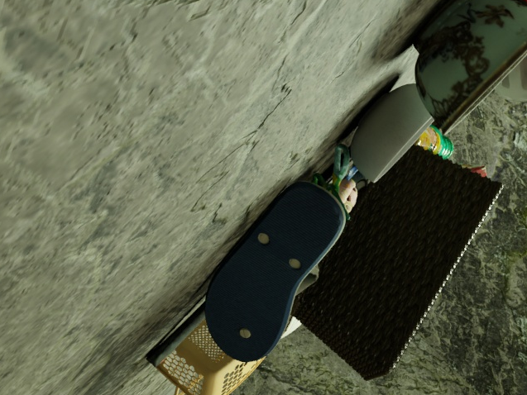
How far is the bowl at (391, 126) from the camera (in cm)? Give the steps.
Endpoints: (419, 95), (354, 164)
Physical size ~ 11.7 cm
Size in pixels = sqrt((419 - 354)**2 + (164 - 95)**2) = 95 px
Focal length ~ 760 px
Depth = focal length * physical size / size in pixels = 760 * 11.7 / 95 = 93.6 cm
